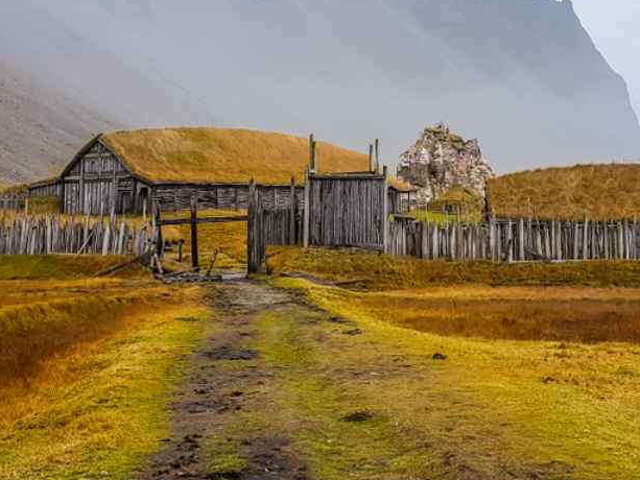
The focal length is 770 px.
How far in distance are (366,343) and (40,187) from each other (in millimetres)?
51993

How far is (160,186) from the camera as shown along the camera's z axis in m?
53.1

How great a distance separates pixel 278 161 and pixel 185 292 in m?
38.4

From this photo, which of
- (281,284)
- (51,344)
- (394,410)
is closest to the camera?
(394,410)

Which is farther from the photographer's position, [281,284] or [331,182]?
[331,182]

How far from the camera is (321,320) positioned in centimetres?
1857

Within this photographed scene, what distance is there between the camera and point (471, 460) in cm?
689

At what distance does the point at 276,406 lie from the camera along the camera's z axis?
9.55m

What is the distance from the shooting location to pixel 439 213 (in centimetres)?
5294

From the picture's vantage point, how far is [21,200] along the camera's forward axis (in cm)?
5630

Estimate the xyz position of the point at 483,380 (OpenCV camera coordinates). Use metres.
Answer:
(2.23, 1.91, 10.42)

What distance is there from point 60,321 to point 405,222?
60.9 ft

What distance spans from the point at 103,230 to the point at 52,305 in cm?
1585

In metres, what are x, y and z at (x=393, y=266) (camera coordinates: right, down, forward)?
(3.05, 1.10, 31.96)

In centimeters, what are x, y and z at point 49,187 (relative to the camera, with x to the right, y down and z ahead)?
(-2025, -403, 6024)

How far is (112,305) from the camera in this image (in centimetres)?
2186

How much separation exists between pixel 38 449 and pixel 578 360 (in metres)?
8.23

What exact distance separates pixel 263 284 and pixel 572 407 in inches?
806

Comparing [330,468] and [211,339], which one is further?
[211,339]

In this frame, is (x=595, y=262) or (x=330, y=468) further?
(x=595, y=262)

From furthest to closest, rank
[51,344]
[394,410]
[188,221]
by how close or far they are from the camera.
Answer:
[188,221]
[51,344]
[394,410]

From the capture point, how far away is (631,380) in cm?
1074

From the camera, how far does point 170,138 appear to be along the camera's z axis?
59659mm
